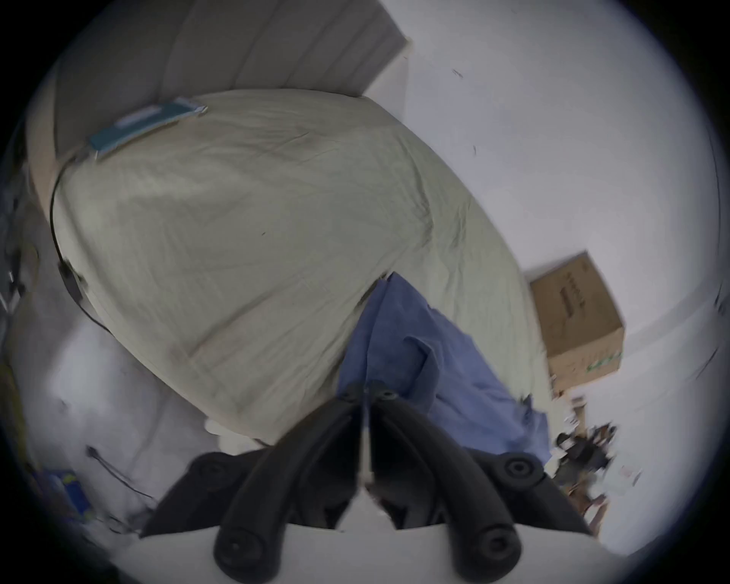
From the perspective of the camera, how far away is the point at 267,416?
11.2cm

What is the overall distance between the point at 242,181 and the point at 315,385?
0.631 feet

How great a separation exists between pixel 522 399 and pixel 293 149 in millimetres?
688

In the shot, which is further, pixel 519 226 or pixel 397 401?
pixel 519 226

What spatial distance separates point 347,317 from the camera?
183mm

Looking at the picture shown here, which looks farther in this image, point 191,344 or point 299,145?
point 299,145

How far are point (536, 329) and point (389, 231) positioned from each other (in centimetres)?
97.3

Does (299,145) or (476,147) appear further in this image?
(476,147)

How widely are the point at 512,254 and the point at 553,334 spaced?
54.4cm

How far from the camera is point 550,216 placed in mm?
879

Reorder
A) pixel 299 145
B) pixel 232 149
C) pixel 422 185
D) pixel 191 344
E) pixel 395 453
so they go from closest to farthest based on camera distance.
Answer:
pixel 395 453, pixel 191 344, pixel 232 149, pixel 299 145, pixel 422 185

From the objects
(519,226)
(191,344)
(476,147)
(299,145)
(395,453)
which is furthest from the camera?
(519,226)

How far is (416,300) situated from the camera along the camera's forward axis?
23.5 cm

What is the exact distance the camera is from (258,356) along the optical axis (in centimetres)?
12.5

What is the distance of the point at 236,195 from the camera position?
0.159 metres

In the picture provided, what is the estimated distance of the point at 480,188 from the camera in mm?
949

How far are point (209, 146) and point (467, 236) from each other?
57.1 cm

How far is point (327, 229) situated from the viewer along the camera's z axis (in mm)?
213

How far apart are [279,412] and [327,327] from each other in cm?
7.4

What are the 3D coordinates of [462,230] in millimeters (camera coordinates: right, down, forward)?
(254, -164, 515)

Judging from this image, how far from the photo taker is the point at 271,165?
0.655ft

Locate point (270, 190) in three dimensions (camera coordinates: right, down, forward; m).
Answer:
(-0.094, -0.101, 0.186)

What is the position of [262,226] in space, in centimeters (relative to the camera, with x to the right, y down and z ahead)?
(-8.8, -5.6, 16.6)
